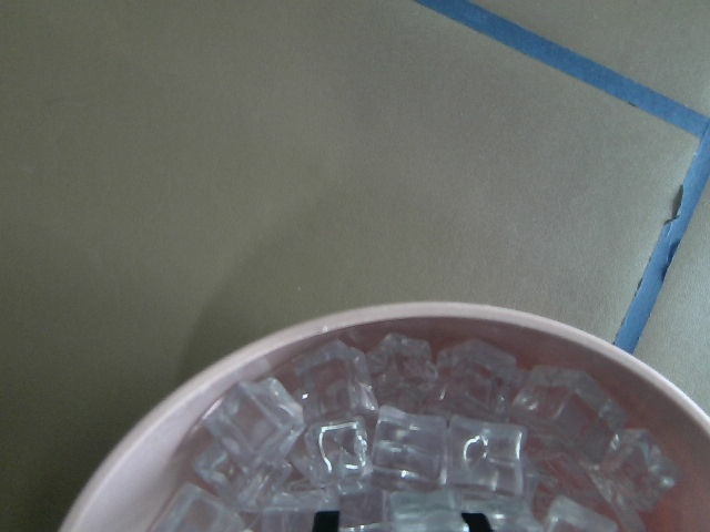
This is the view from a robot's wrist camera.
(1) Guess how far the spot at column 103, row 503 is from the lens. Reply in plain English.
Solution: Estimated at 13.0 cm.
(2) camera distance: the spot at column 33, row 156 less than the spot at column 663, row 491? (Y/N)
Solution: N
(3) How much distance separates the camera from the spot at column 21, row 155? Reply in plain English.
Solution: Close to 21.6 cm.
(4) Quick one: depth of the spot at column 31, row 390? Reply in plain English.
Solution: Estimated at 21.7 cm.
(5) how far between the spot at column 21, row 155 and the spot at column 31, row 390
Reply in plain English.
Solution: Somewhere around 10.0 cm.
